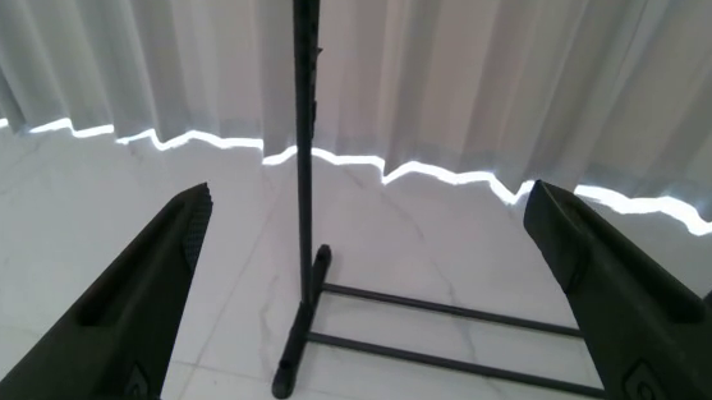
[INFO] camera depth of pixel <354, 123>: 1.3m.
[INFO] foreground pick, pixel <205, 293> vs pixel <495, 96>: Pixel <205, 293>.
[INFO] pixel <669, 246> observed depth: 1.2m.
[INFO] distance from camera to pixel <520, 101>: 1.2m.
[INFO] camera depth of pixel <503, 174>: 1.4m.
